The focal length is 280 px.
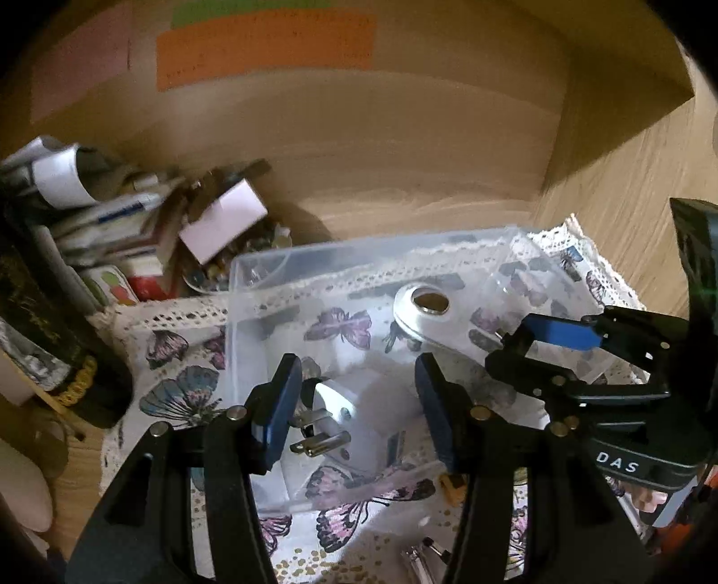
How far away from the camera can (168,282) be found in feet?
0.591

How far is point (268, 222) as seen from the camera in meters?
0.246

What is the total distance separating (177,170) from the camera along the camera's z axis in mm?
209

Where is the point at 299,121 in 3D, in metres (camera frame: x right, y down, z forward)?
(-0.057, -0.161, 0.225)

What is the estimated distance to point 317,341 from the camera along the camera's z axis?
0.722 feet

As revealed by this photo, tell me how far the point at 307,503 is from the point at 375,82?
348 millimetres

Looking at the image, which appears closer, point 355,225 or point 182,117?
point 182,117

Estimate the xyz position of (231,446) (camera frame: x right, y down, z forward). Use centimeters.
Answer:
(-3.5, 4.3, 6.1)

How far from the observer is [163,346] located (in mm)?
181

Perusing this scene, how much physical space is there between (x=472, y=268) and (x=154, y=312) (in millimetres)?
323

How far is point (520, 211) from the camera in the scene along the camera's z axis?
0.398 metres

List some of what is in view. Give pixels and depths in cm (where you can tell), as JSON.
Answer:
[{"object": "white plug adapter", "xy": [359, 418]}, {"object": "wood-grain back wall", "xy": [382, 148], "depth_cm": 27.1}, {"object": "clear plastic bin", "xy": [251, 279]}]

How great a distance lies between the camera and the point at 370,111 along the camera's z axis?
0.778ft

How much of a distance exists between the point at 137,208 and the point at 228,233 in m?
0.080

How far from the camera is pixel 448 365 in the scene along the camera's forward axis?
208 millimetres

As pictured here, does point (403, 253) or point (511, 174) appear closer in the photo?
point (403, 253)

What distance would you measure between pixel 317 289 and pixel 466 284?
0.158 meters

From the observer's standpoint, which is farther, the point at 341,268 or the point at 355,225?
the point at 355,225
